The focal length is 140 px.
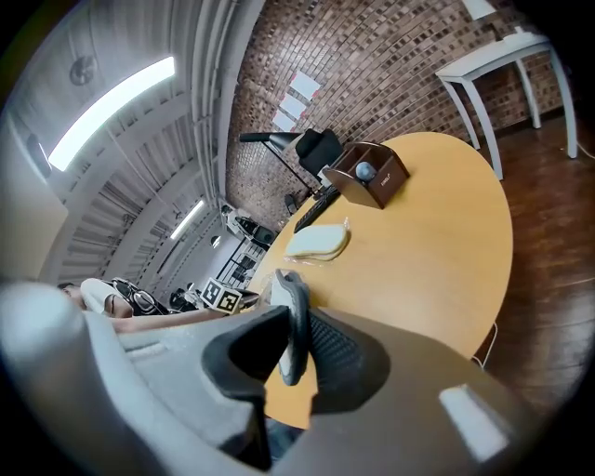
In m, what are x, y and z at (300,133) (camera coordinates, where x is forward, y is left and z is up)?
(0.550, -0.008, 0.472)

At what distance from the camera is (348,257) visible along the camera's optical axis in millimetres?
251

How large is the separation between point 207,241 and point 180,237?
3.123 feet

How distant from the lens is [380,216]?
242mm

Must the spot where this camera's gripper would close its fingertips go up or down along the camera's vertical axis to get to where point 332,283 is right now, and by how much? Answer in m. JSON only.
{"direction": "down", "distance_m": 0.030}

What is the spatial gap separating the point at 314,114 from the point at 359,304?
1863mm

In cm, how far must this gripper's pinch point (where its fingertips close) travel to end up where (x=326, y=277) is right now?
17.2

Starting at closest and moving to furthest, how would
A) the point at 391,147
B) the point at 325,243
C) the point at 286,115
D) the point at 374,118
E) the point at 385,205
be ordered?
the point at 385,205 < the point at 325,243 < the point at 391,147 < the point at 374,118 < the point at 286,115

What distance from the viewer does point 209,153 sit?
2.329m

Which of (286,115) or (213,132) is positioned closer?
(286,115)

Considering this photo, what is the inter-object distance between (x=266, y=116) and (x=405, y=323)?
2317 millimetres

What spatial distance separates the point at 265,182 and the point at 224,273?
3.356 meters

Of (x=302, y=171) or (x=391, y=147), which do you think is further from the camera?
(x=302, y=171)

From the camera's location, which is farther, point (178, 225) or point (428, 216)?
point (178, 225)

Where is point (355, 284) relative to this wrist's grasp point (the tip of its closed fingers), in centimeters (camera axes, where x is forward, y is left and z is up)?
(9.2, -9.3, -2.0)

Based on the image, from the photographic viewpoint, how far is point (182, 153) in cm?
207.4

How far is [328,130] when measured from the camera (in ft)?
3.858

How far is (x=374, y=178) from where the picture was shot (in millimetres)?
224

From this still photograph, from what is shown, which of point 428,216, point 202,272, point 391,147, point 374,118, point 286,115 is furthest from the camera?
point 202,272

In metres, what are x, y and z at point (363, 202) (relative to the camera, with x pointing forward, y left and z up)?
(0.298, -0.146, 0.080)

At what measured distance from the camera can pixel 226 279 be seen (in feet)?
14.149

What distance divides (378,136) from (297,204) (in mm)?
1990

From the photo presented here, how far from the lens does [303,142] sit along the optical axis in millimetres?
1320

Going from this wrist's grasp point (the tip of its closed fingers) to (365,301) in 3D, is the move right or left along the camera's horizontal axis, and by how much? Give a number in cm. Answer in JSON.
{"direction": "right", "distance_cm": 9.5}

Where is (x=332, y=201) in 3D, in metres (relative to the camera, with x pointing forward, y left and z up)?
(0.511, -0.126, 0.136)

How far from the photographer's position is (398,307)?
4.98 inches

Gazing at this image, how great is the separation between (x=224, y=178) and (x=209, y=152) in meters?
1.136
